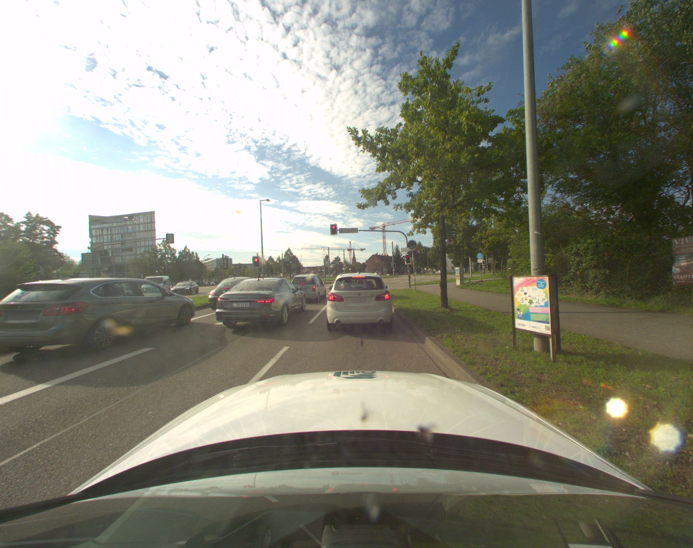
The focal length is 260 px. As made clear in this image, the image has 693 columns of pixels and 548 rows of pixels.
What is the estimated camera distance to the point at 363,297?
6.70 m

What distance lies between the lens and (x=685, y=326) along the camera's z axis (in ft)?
16.5

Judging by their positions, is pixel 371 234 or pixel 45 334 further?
pixel 371 234

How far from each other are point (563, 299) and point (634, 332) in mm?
5143

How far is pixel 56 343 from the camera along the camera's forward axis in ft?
16.3

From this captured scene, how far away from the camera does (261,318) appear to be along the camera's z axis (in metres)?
7.15

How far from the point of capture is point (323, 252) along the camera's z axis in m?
39.3

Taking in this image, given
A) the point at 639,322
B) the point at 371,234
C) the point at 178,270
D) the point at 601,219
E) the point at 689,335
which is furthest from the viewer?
the point at 178,270

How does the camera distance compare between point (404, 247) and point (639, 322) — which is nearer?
point (639, 322)

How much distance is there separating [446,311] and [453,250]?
26071 mm

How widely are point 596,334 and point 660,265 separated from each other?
4266mm

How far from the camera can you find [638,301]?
23.7 feet

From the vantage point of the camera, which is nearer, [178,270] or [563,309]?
[563,309]

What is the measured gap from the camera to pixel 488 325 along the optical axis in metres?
6.21

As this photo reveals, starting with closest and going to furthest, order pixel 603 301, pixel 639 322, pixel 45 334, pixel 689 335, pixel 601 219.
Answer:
pixel 689 335 → pixel 45 334 → pixel 639 322 → pixel 603 301 → pixel 601 219

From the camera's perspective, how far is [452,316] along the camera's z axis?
7515 mm

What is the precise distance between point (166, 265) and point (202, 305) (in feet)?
224

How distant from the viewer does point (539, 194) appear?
165 inches

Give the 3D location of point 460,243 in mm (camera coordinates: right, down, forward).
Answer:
(12946, -3384, 30672)

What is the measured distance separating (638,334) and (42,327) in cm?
1126

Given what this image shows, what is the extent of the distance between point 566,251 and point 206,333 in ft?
41.5

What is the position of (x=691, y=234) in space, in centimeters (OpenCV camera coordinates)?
(827, -91, 630)

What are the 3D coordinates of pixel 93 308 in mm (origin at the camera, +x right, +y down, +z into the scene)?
(-5419, 748, 5462)
